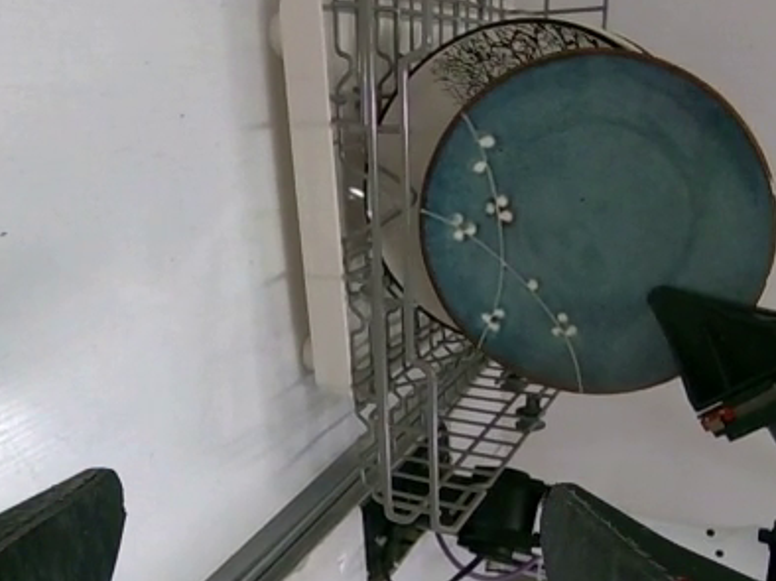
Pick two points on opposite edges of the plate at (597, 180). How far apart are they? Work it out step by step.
Real size ≈ 20.8 cm
Edge pixels: (466, 334), (724, 100)
Apparent size = √((724 - 466)² + (334 - 100)²) = 348 px
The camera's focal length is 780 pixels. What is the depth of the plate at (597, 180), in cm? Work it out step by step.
Depth = focal length × real size / apparent size = 780 × 20.8 / 348 = 46.6 cm
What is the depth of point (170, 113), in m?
0.438
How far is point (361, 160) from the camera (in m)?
0.535
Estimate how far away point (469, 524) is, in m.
0.745
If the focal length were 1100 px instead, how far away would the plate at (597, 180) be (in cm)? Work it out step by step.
Depth = focal length × real size / apparent size = 1100 × 20.8 / 348 = 65.7 cm
